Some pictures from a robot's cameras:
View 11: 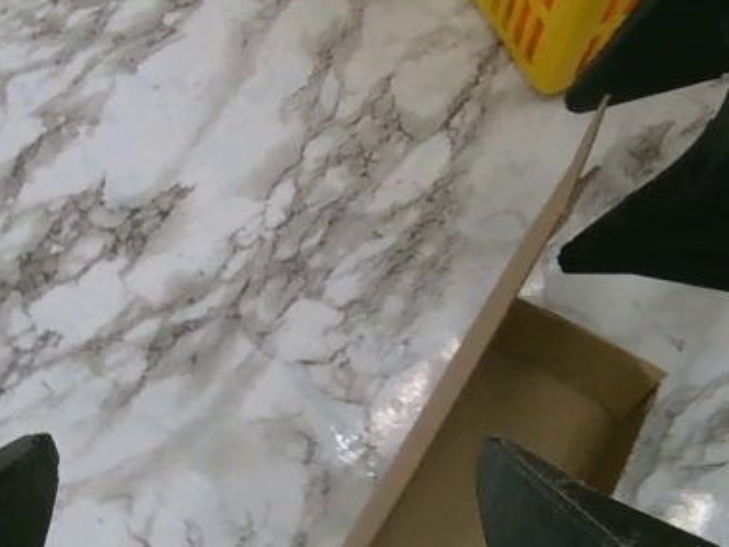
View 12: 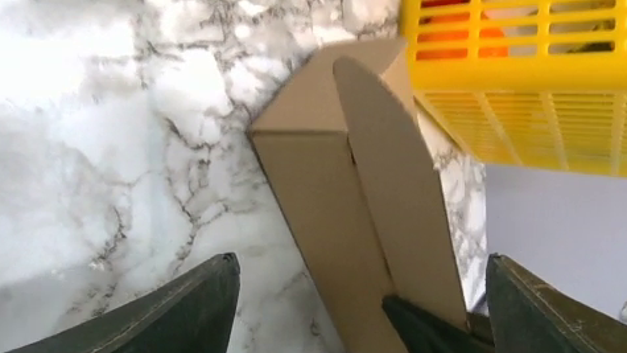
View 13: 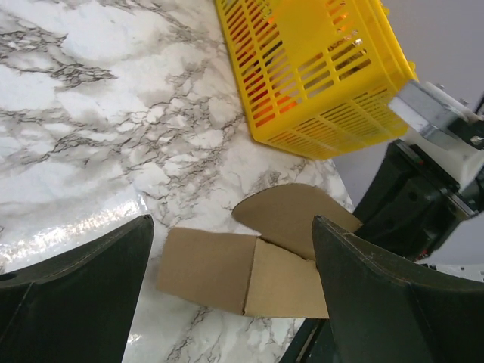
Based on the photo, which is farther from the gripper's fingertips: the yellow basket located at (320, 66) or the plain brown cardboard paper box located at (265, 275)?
the yellow basket
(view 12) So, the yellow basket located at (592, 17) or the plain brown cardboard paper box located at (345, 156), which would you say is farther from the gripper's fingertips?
the yellow basket
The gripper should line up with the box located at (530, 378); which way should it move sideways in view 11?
right
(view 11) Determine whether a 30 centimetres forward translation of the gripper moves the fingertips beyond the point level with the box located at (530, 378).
yes
